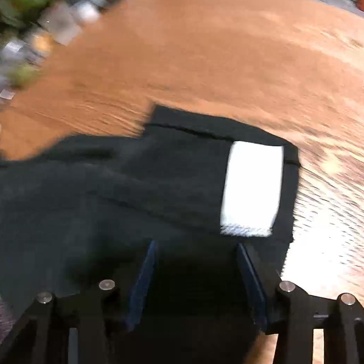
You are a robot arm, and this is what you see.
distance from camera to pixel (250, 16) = 10 in.
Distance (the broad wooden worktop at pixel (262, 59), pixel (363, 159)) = 6 in.
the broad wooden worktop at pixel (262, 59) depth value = 8 in.
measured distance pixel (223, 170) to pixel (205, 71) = 5 in.
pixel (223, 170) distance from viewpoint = 6 in.
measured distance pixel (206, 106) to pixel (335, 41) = 9 in.
